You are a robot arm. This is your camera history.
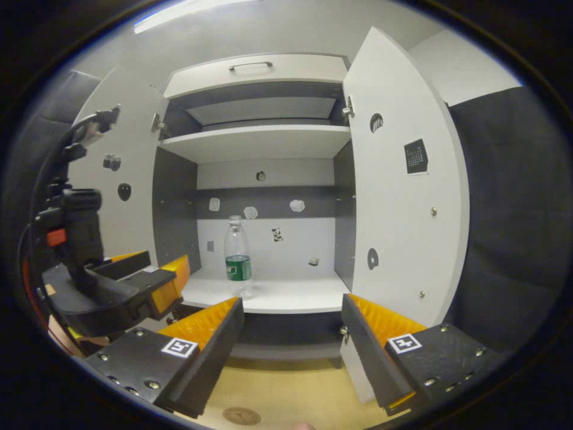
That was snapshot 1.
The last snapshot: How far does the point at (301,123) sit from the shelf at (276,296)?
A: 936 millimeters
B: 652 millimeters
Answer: B
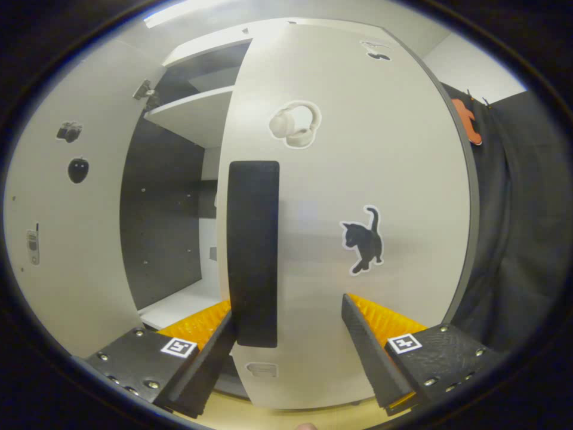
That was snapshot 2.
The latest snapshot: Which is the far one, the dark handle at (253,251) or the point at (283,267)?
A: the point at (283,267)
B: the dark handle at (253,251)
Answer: A
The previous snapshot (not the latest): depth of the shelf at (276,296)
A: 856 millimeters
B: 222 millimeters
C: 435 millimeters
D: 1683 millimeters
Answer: C
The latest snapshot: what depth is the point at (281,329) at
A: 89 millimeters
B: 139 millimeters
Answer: B
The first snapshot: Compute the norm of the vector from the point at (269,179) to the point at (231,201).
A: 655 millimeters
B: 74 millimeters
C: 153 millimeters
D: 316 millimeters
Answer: C
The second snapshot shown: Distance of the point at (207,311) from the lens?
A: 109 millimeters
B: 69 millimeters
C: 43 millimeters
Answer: A
